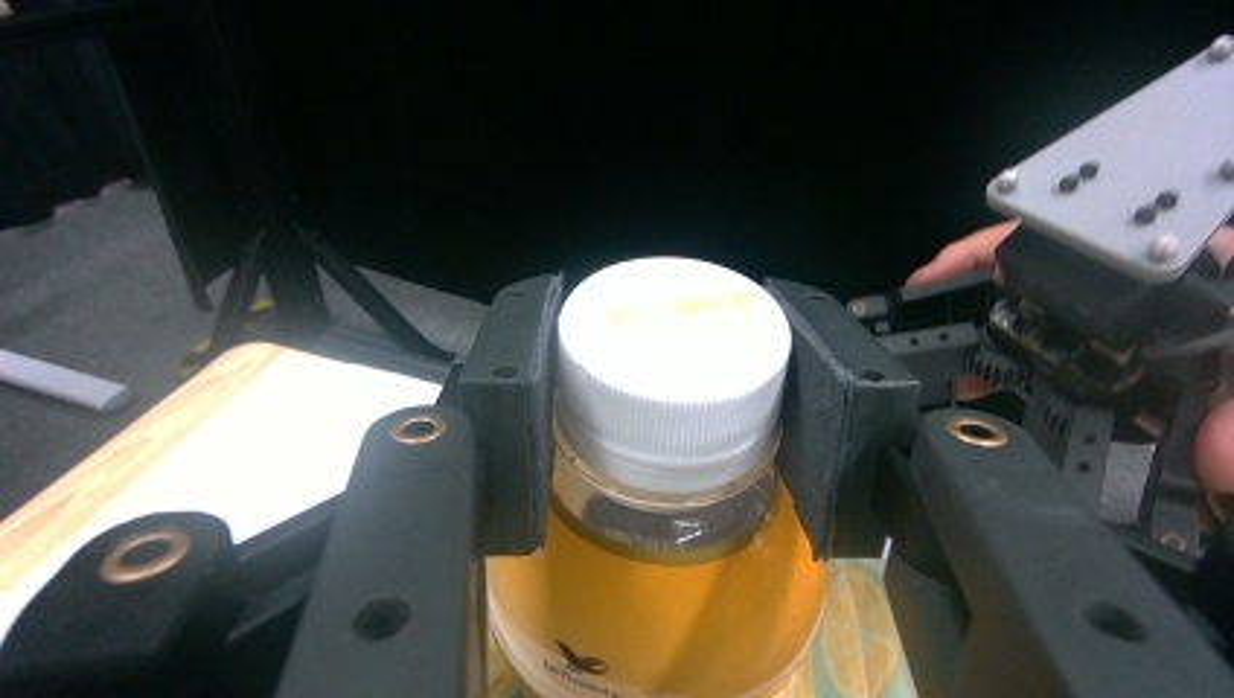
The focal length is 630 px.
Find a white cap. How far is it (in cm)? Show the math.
Location: (673, 341)
Opposite edges: (561, 371), (782, 378)
Span in the image = √((782 - 561)² + (378 - 371)²) = 221 px
Actual span ≈ 3.1 cm
Depth = focal length · actual span / span in the image = 630 · 3.1 / 221 = 8.8 cm
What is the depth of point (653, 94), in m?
0.95
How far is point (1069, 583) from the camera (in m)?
0.05
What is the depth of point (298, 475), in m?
0.36
